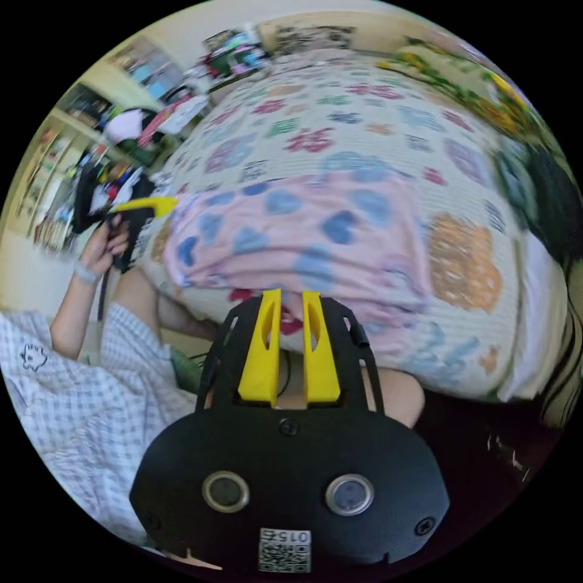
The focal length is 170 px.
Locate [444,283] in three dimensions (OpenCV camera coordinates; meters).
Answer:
(0.255, -0.018, 0.214)

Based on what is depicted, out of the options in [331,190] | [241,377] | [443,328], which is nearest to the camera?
[241,377]

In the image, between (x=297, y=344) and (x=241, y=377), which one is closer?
(x=241, y=377)

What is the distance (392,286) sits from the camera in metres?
0.243

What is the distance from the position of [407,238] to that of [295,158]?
31.1 cm

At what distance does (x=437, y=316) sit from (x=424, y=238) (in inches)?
5.28

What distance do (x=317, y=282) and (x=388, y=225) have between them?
16.4 cm

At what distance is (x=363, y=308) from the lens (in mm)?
251

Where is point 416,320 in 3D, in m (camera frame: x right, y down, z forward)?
(0.196, 0.040, 0.221)

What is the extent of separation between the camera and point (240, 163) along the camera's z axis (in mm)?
398

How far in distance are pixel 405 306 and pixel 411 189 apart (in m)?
0.233

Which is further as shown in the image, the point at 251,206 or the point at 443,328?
the point at 251,206

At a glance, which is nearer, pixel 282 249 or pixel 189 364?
pixel 282 249

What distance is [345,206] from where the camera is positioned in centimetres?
28.3

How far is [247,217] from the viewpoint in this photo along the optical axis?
0.311 m

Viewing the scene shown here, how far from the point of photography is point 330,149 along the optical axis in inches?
12.33

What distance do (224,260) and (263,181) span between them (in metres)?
0.217

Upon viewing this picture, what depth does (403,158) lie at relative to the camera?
0.849 feet

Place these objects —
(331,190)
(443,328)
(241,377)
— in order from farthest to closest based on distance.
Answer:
(331,190) > (443,328) > (241,377)

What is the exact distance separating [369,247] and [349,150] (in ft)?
0.842

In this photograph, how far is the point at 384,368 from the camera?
23.6 centimetres

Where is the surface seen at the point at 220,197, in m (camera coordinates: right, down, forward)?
(-0.165, -0.233, 0.353)

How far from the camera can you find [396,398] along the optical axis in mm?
201
